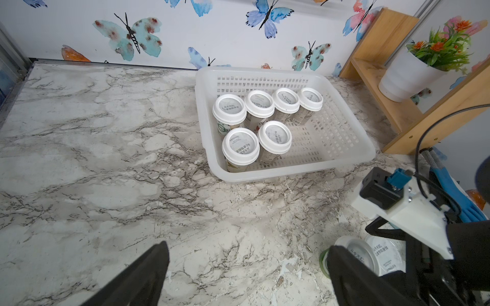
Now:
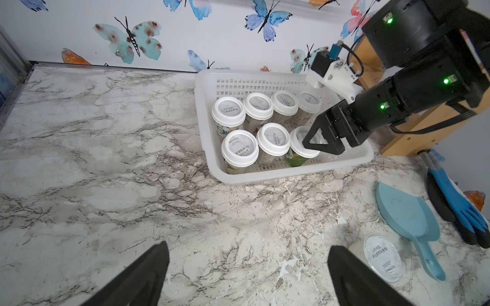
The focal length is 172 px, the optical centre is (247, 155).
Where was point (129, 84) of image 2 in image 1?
[129, 81]
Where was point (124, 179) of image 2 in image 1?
[125, 177]
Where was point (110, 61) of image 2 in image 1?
[110, 58]
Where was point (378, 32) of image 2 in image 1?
moved
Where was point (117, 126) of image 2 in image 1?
[117, 124]
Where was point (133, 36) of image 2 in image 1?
[133, 33]
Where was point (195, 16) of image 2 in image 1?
[195, 12]
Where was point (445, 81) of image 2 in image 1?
moved
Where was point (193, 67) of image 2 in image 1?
[193, 64]
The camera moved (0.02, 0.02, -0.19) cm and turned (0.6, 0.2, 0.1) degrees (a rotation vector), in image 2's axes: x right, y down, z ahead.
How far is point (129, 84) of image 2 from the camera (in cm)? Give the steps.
In image 1: (129, 81)
Lens distortion: small
With the camera's turn undone = (129, 81) rotated by (-0.6, -0.2, -0.1) degrees = (129, 83)
Shift in y = 83 - 84 = -1 px, too small to triangulate
Estimated depth: about 45.0 cm
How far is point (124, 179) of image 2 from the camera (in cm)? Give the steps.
In image 1: (125, 177)
Lens distortion: small
With the camera's turn undone = (125, 177) rotated by (-0.6, -0.2, -0.1) degrees = (124, 179)
Shift in x = 124 - 124 = 0 px, too small to triangulate
Estimated depth: about 32.4 cm
